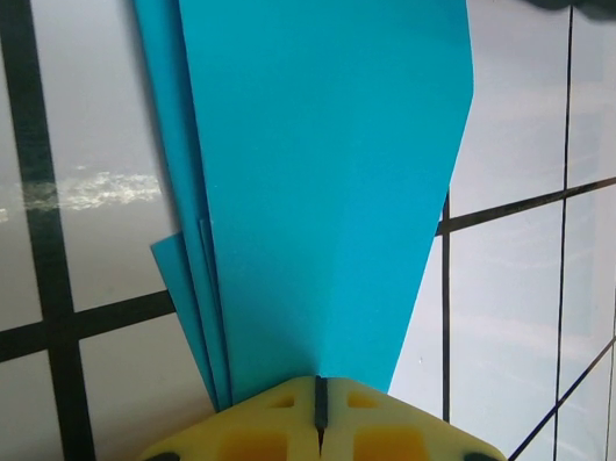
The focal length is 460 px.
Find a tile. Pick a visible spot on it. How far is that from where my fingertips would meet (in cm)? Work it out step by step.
Where the fingertips would meet: pixel (320, 401), depth ≈ 9.4 cm
Tile: pixel (100, 114), depth ≈ 6.3 cm
Forward = object depth - fingertip depth = 6.3 - 9.4 = -3.1 cm
Right of the fingertips ≈ -3.1 cm
Down from the fingertips ≈ -5.1 cm
Distance = √(forward² + right² + down²) = √((-3.1)² + (-3.1)² + (-5.1)²) = 6.7 cm
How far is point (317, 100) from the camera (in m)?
0.089
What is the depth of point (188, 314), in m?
0.076
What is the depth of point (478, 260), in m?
0.146
